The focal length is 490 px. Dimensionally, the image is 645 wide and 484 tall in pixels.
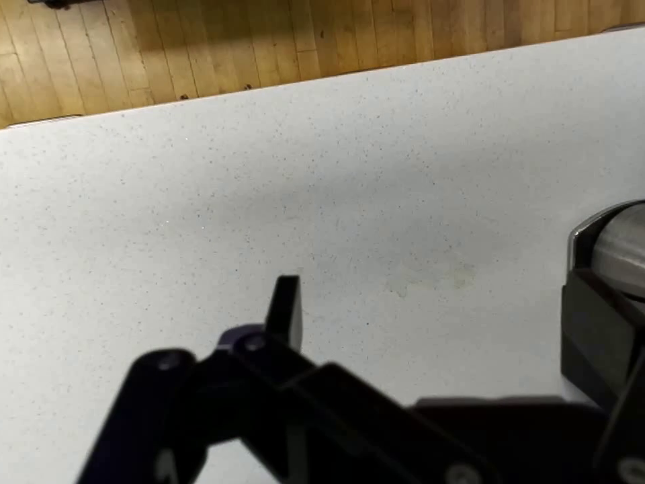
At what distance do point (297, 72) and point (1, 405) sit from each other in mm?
1075

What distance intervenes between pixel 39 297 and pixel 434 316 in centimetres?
51.2

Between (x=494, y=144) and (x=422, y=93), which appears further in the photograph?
(x=494, y=144)

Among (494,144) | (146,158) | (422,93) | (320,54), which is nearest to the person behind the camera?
(146,158)

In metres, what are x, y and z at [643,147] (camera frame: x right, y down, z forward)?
(0.465, -0.137, 0.692)

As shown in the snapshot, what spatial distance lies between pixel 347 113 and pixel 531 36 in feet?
3.857

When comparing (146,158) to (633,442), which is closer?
(633,442)

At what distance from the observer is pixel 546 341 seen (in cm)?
76.5

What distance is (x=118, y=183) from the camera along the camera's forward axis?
568mm

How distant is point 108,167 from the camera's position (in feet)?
1.840

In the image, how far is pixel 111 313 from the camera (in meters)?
0.614

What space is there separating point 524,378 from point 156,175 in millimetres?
630

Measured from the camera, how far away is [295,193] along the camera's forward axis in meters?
0.612

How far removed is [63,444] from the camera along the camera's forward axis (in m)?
0.656

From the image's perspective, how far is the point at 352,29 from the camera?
1.378m

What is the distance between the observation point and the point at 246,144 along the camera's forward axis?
0.582 meters

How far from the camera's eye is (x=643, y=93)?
665 millimetres

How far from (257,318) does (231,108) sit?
10.64 inches

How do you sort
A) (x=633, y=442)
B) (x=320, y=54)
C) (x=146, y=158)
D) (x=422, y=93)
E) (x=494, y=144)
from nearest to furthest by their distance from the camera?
(x=633, y=442)
(x=146, y=158)
(x=422, y=93)
(x=494, y=144)
(x=320, y=54)

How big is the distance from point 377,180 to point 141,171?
0.930ft

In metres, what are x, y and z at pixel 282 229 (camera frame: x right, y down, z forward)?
(-0.050, -0.016, 0.623)

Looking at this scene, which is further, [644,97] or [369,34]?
[369,34]

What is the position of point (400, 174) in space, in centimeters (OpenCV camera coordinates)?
(10.1, -8.8, 63.2)
